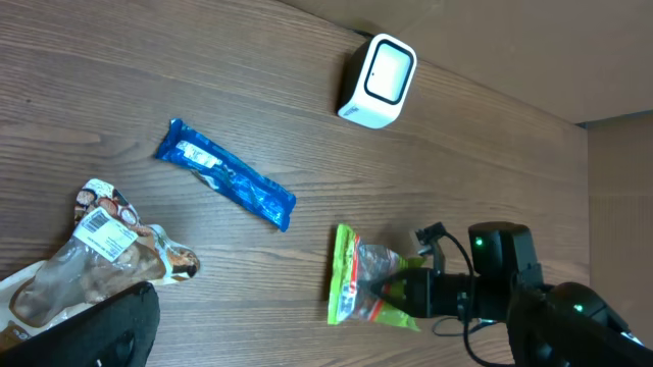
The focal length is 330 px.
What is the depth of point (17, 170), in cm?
34.8
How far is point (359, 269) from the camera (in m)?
0.52
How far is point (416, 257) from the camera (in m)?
0.56
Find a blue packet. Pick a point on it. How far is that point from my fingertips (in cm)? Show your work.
Where the fingertips would meet: pixel (324, 301), depth ~ 9.5 cm
Blue packet: pixel (187, 149), depth ~ 40.0 cm
Ahead = object depth - fingertip depth = 40.0 - 9.5 = 30.5 cm
Right of the fingertips ~ -17.0 cm
Down from the fingertips ~ -7.6 cm
Total distance = sqrt(ahead**2 + right**2 + down**2) = sqrt(30.5**2 + (-17.0)**2 + (-7.6)**2) = 35.7 cm
